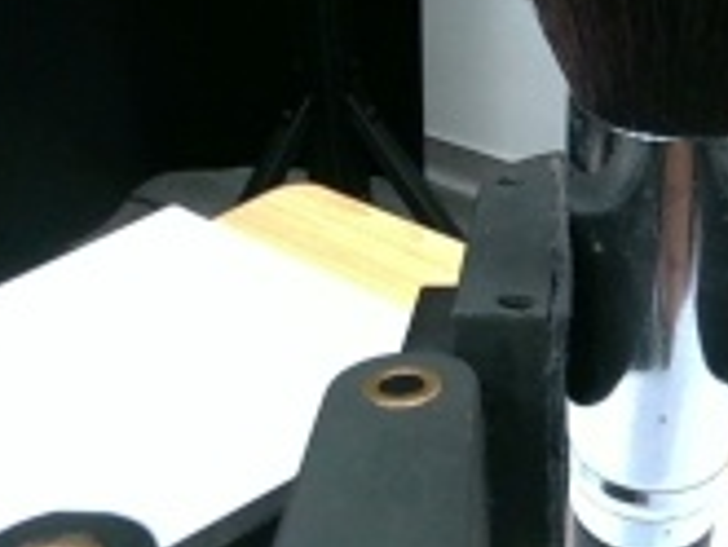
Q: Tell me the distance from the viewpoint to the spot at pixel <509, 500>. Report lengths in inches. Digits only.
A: 3.2
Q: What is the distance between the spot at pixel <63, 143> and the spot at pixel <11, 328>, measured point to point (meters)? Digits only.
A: 1.118
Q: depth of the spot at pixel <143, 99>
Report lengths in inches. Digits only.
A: 65.7
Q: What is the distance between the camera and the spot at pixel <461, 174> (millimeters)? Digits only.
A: 1944
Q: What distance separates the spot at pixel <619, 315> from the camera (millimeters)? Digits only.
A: 91
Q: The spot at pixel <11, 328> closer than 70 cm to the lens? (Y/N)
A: Y
